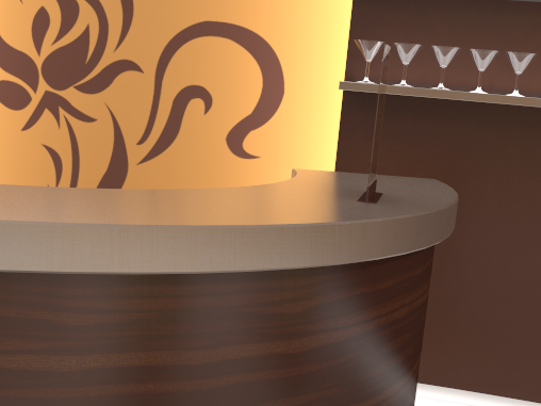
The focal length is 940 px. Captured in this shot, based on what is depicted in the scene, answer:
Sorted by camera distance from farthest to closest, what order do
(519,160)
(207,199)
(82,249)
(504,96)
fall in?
(519,160), (504,96), (207,199), (82,249)

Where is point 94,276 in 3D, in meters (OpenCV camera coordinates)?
(-0.35, 0.15, 1.88)

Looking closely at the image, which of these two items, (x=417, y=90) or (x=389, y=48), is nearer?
(x=389, y=48)

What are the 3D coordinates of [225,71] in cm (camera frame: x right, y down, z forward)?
(-24, -68, 493)

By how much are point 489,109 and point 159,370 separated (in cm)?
253

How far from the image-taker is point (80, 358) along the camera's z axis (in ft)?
6.20

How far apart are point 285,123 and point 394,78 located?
3.10 feet

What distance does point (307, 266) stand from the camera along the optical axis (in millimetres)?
2082

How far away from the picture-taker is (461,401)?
4346 mm

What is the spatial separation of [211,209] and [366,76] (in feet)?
6.72

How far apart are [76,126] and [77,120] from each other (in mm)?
29

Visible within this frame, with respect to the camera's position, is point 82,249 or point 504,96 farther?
point 504,96

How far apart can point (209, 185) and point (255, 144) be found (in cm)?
33

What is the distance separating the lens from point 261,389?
6.96ft

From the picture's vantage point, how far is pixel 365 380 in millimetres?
2414

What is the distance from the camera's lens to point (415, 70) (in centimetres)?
413

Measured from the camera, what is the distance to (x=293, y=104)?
4.95 meters

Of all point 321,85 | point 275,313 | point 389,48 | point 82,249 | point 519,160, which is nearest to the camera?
point 82,249

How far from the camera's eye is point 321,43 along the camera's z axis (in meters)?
4.91

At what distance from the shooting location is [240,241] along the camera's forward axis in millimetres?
1957

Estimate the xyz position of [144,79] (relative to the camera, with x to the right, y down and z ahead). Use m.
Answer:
(-0.66, -0.64, 4.94)

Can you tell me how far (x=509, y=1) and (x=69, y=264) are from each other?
2.78m
